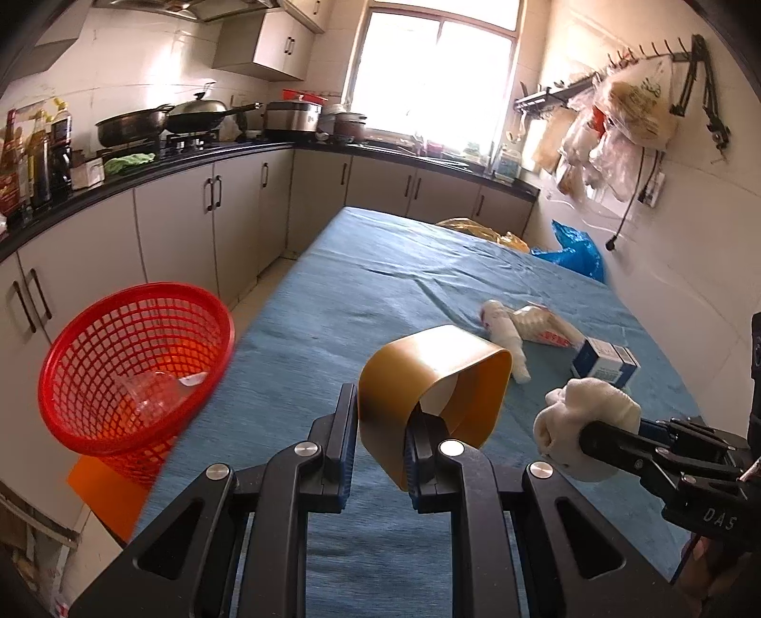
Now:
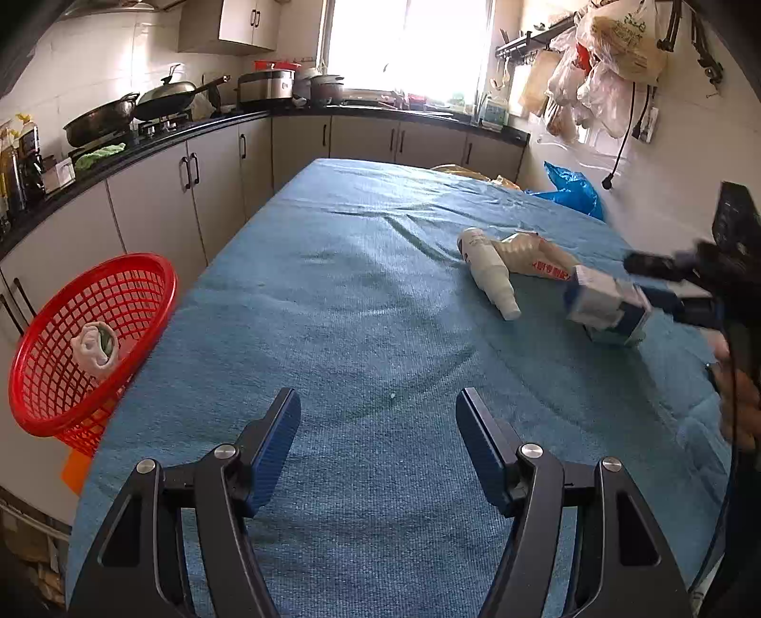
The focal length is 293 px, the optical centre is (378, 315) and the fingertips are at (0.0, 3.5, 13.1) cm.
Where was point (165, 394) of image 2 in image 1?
[234, 430]
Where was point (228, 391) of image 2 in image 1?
[297, 432]
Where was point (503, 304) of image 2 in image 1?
[516, 370]
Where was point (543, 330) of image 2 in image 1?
[546, 391]
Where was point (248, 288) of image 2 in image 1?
[303, 339]
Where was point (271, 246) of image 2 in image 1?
[318, 299]
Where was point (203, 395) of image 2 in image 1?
[274, 434]
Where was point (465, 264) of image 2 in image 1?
[484, 331]
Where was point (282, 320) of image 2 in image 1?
[338, 373]
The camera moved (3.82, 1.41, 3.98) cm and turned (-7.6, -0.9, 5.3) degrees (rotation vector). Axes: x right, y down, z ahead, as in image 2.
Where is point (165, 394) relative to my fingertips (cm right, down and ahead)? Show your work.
Same point in image 1: (234, 430)
Lens distortion: too large to triangulate
Estimated depth ≈ 12.7 cm
Right of the camera ≈ -11.9 cm
Down from the camera ≈ 4.4 cm
Offset = (right, down, depth) - fingertips = (-11.9, 4.4, 12.7) - (0.0, 3.5, 13.1) = (-11.9, 0.9, -0.4) cm
If I closed now, would that point be between the fingertips? no
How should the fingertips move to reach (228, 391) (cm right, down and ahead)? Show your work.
Same point in image 1: (297, 432)
Lens distortion: too large to triangulate
Estimated depth ≈ 13.9 cm
Right of the camera ≈ -8.1 cm
Down from the camera ≈ 4.1 cm
Offset = (right, down, depth) - fingertips = (-8.1, 4.1, 13.9) - (0.0, 3.5, 13.1) = (-8.1, 0.6, 0.8) cm
If I closed now, would that point be between the fingertips? no
